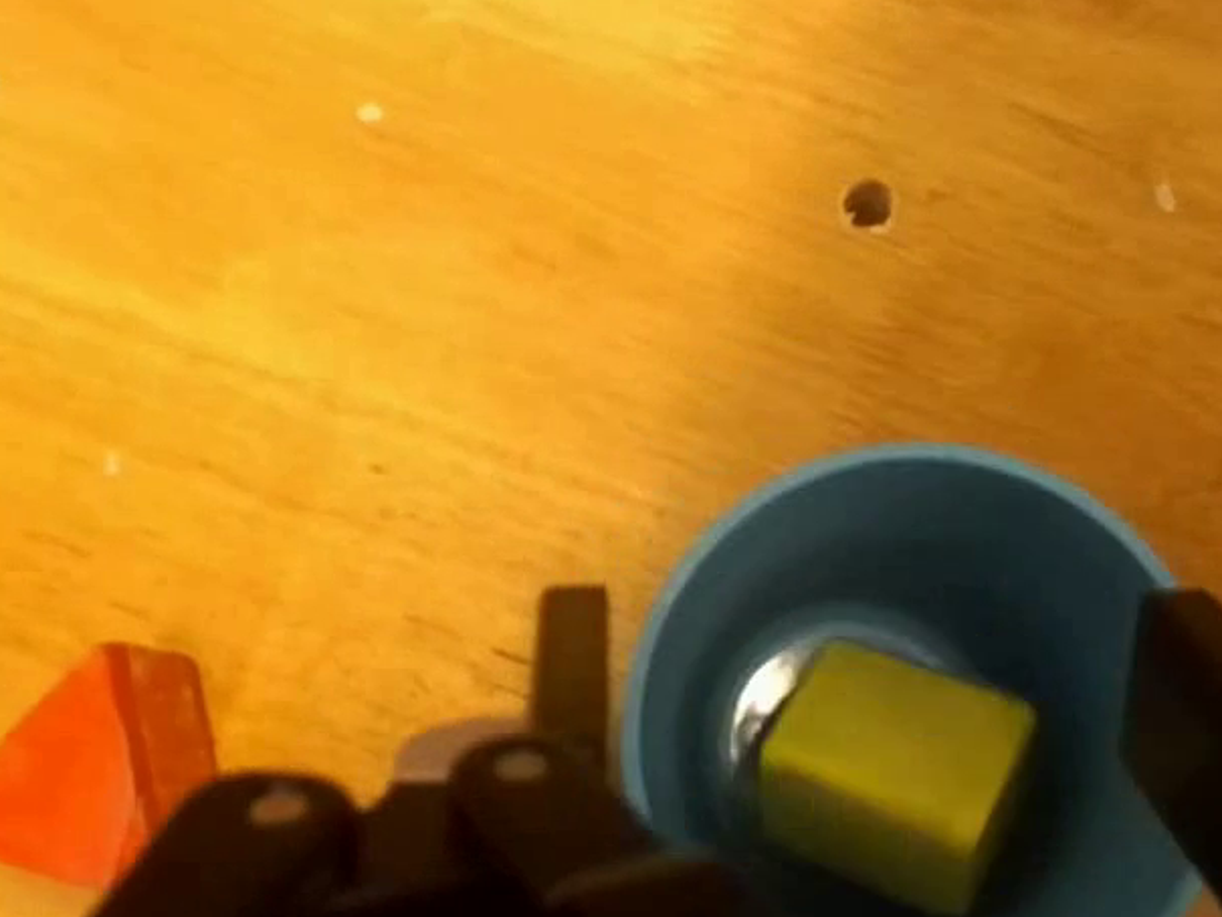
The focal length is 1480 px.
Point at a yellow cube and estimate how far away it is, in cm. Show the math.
Pixel: (893, 744)
Opposite edges: (852, 877), (922, 666)
Size in the image = √((922 − 852)² + (877 − 666)²) = 222 px
Real size ≈ 3.4 cm
Depth = focal length × real size / size in the image = 1480 × 3.4 / 222 = 22.7 cm
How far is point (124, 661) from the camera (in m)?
0.271
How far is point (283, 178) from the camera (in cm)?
31.6
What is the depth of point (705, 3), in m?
0.308
